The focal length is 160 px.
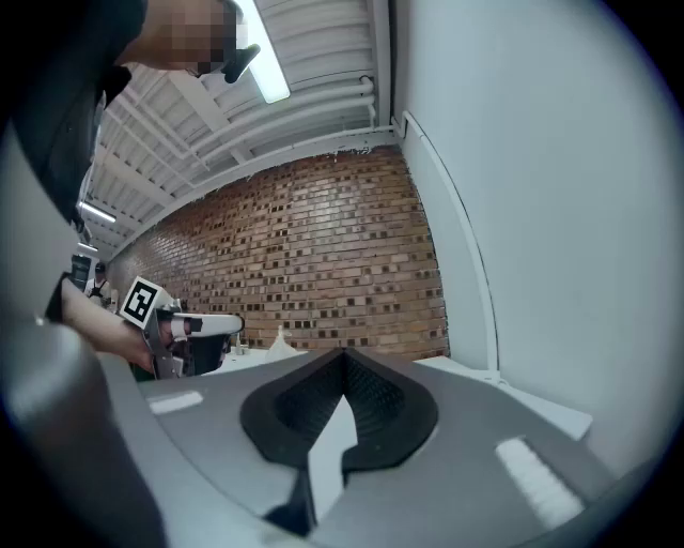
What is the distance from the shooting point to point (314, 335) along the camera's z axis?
3.114 feet

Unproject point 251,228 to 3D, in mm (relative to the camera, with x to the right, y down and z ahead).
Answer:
(-800, -331, 1238)

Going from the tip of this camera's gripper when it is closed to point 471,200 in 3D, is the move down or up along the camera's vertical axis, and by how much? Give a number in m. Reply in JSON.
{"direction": "up", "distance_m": 0.325}

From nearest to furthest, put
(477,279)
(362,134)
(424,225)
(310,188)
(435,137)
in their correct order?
(477,279)
(435,137)
(424,225)
(310,188)
(362,134)

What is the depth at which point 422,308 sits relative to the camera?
89.8cm

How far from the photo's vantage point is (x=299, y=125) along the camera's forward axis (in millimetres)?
1405

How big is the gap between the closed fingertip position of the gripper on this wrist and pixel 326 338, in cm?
91.8

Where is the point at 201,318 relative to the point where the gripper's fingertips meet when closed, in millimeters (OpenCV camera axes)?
(-190, 17, 65)

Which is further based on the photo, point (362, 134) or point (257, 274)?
point (362, 134)

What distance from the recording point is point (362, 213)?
1.12 metres

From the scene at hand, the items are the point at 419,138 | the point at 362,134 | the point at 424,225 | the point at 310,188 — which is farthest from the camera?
the point at 362,134

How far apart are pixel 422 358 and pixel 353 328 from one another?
0.45 metres

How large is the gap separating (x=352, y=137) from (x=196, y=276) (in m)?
2.06

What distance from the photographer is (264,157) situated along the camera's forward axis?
4.309 feet

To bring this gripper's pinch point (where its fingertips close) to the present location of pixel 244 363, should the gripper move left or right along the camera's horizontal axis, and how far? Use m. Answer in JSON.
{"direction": "left", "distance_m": 0.609}

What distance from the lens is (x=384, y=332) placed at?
89.7 cm

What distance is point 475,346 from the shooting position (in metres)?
0.56

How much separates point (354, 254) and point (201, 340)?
930 millimetres

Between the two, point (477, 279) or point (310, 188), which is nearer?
point (477, 279)

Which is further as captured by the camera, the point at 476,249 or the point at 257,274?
the point at 257,274

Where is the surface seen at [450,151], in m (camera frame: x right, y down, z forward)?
(0.487, -0.542, 0.579)

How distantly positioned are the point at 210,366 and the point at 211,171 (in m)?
2.64

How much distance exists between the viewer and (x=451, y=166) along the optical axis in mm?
611

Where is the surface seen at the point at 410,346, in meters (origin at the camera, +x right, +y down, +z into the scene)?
(0.379, 0.460, 0.853)

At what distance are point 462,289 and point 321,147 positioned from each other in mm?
1688

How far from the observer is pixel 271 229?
1.20 m

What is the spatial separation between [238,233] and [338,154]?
45.28 inches
